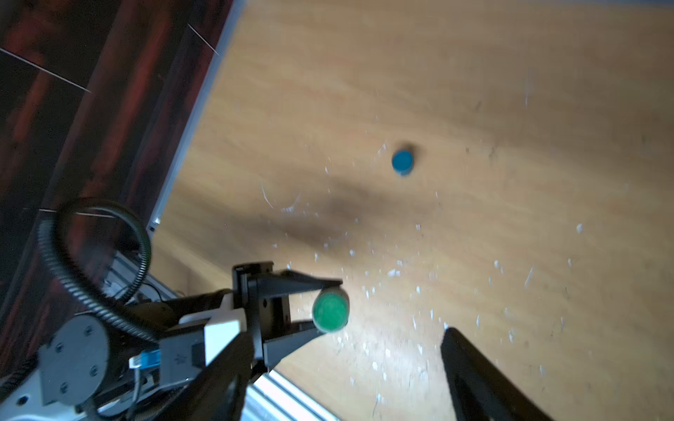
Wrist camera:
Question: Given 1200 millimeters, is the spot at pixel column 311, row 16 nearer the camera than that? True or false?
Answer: True.

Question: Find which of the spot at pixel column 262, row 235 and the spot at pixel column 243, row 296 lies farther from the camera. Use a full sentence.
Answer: Of the spot at pixel column 262, row 235 and the spot at pixel column 243, row 296, the one with the larger depth is the spot at pixel column 262, row 235.

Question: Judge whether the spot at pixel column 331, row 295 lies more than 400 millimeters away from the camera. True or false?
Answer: False.

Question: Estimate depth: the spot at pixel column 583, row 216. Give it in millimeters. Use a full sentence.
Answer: The camera is separated from the spot at pixel column 583, row 216 by 319 millimeters.

